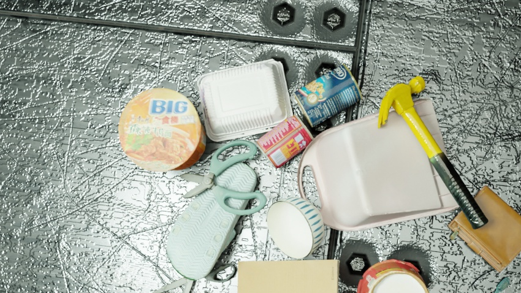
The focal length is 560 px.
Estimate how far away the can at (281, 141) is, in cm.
106.4
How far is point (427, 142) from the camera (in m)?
1.006
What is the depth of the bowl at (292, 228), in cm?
104.8
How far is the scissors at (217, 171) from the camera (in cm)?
105.3
